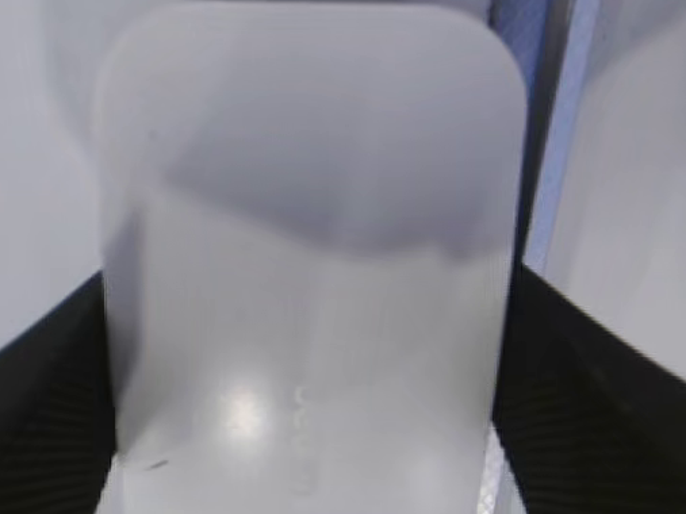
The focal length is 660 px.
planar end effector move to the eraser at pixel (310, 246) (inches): 0.0 right, then 0.9 up
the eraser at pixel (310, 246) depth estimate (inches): 3.8
